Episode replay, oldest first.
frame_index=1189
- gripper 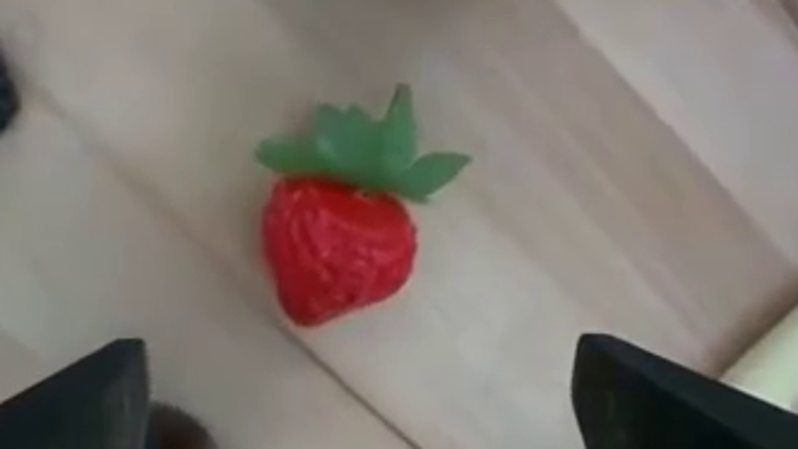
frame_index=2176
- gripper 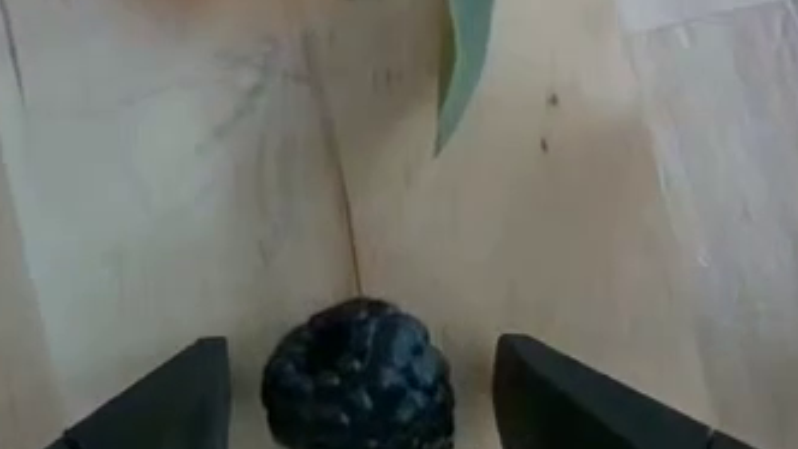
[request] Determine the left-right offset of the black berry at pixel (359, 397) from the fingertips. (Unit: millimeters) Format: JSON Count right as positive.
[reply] {"right_mm": -4}
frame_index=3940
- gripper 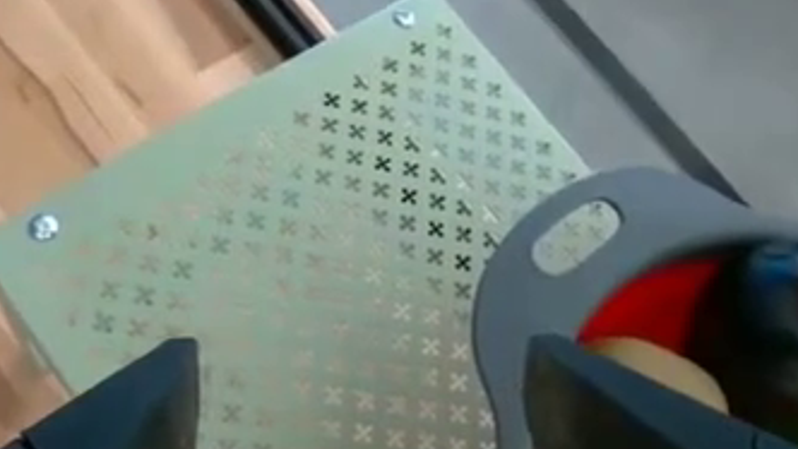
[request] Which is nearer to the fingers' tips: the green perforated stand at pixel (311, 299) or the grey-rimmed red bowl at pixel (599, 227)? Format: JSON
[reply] {"answer": "grey-rimmed red bowl"}
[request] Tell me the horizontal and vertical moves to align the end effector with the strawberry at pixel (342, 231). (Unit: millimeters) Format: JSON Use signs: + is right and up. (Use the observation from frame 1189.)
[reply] {"right_mm": -4, "up_mm": 6}
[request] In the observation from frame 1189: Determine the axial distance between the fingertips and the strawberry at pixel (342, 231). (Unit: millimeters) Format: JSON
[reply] {"answer_mm": 44}
